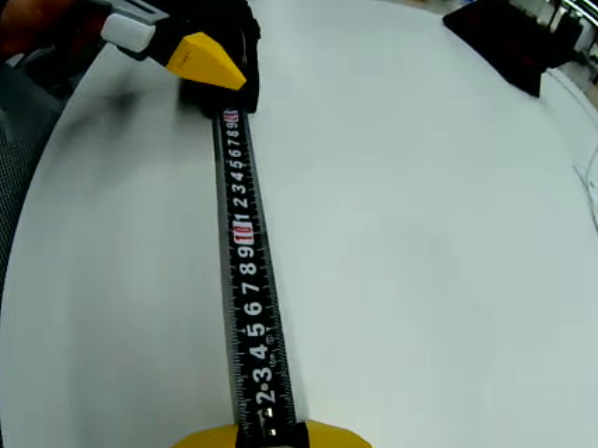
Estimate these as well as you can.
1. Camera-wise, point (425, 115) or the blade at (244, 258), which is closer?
blade at (244, 258)
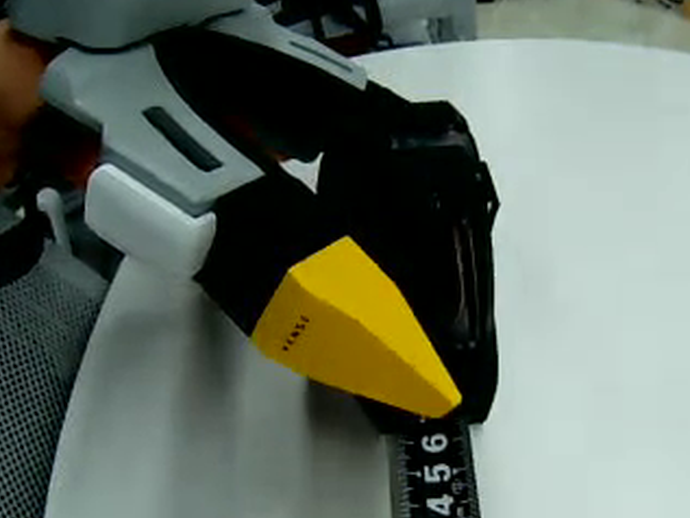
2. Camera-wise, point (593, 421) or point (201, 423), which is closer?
point (593, 421)
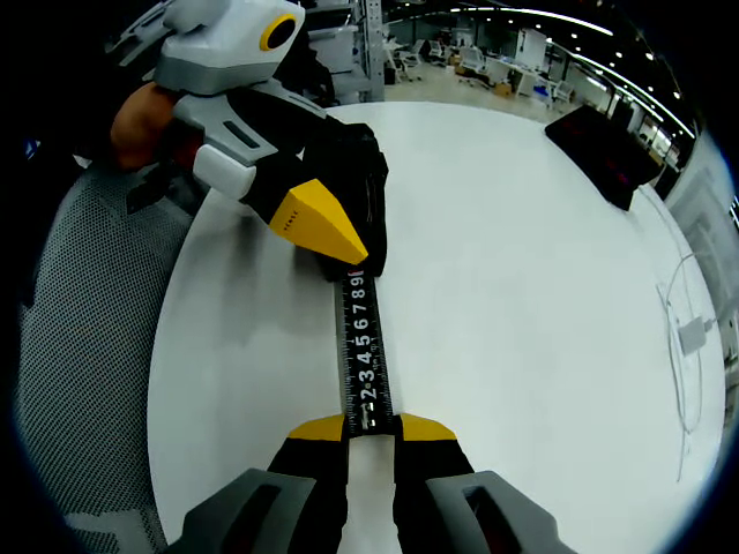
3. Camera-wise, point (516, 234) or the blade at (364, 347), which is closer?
blade at (364, 347)
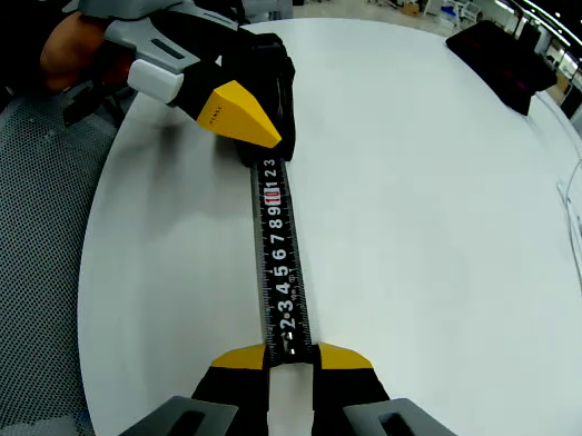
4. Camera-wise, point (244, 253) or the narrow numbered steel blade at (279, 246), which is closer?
narrow numbered steel blade at (279, 246)
